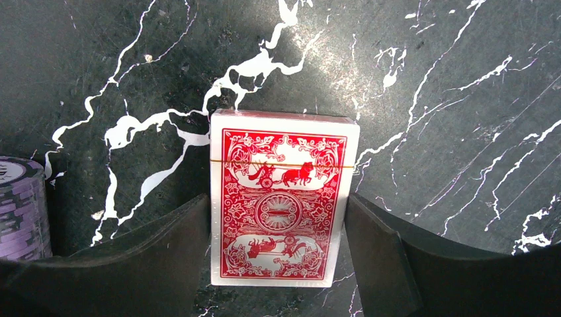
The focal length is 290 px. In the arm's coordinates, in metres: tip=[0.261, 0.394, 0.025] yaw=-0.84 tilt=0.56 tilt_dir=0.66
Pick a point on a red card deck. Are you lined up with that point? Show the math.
Red card deck: pixel (283, 154)
Going straight down, the gripper lands at: (277, 198)
Error right in the picture ≈ 0.002 m
Error up in the picture ≈ 0.028 m
Picture right, in the arm's axes = (cos(yaw), sin(yaw)) = (cos(-0.84), sin(-0.84)) = (0.667, -0.745)
Picture up, in the arm's axes = (-sin(yaw), cos(yaw)) = (0.745, 0.667)
Move = error right × picture right + error up × picture up = 0.002 × (0.667, -0.745) + 0.028 × (0.745, 0.667) = (0.022, 0.017) m
Goal = tip + move = (0.261, 0.394) + (0.022, 0.017) = (0.283, 0.411) m
Distance to move = √(0.022² + 0.017²) = 0.028 m
Lined up (within 0.02 m)? 0.028 ≥ 0.02, so no
